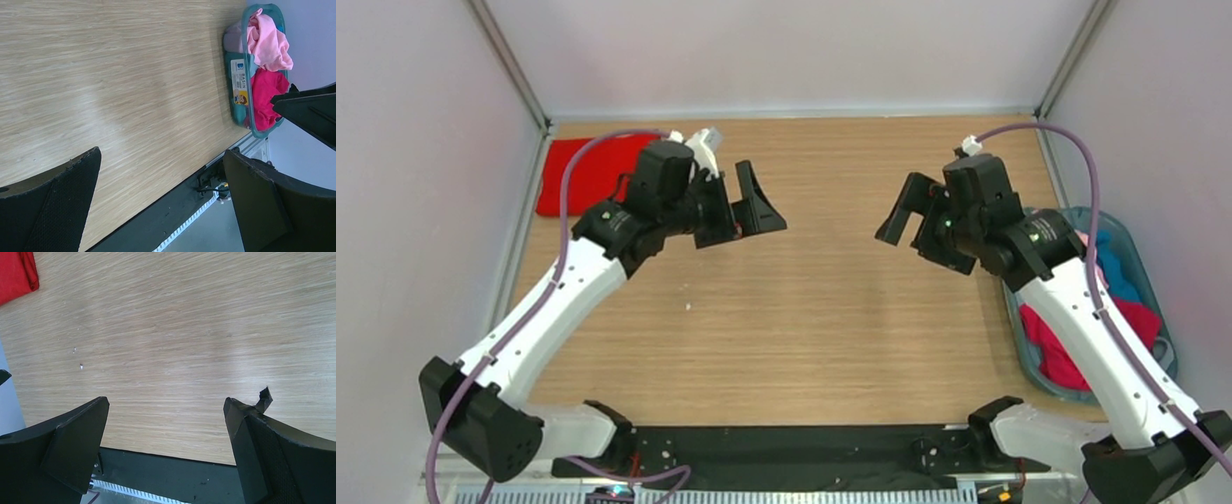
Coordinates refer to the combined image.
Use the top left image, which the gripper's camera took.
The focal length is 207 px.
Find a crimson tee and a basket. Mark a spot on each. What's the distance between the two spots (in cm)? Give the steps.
Crimson tee: pixel (265, 94), depth ≈ 59.1 cm
Basket: pixel (240, 79), depth ≈ 55.2 cm
Offset across the image ≈ 9.4 cm
Depth offset = 59.1 - 55.2 = 3.9 cm
Total distance = √(offset across the image² + depth offset²) = √(9.4² + 3.9²) = 10.2 cm
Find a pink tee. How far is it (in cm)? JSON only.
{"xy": [268, 44], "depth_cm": 53.4}
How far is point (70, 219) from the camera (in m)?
0.100
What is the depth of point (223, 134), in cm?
62.0
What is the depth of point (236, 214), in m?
0.126
